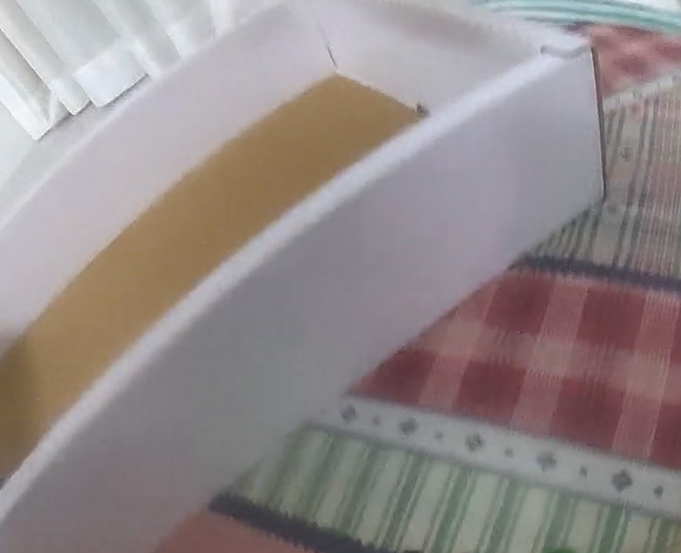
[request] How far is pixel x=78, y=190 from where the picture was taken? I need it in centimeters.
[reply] The depth is 43.2 cm.
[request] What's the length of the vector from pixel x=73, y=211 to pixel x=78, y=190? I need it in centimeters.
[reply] Straight line: 2.0 cm.
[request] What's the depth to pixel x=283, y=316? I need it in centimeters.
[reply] Close to 22.0 cm.
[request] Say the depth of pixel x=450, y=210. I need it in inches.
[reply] Around 9.1 in.
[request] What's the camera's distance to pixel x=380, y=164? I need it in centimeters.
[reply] Approximately 20.7 cm.
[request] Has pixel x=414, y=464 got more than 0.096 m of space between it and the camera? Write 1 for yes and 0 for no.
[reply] 1
